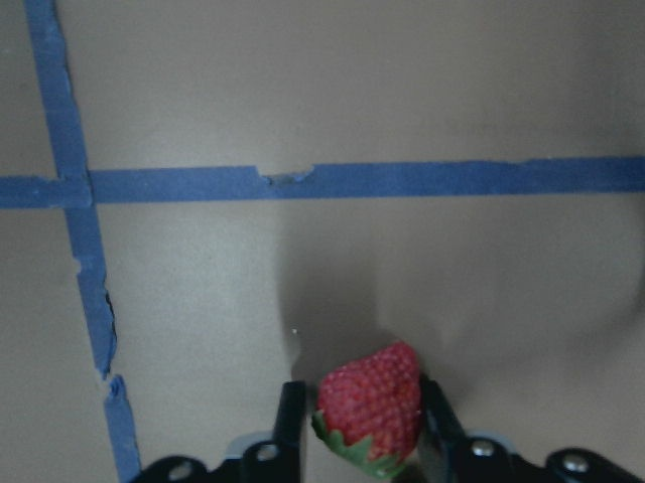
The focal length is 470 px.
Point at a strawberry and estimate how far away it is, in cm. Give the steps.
Position in the image: (371, 408)
Opposite edges: (313, 410), (421, 410)
Apparent span = 421 − 313 = 108 px
Physical span ≈ 3.2 cm
Distance from the camera = focal length × physical span ÷ apparent span = 470 × 3.2 ÷ 108 = 13.9 cm
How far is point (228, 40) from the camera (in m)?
0.124
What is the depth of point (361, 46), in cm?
12.2
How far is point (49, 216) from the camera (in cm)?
14.1
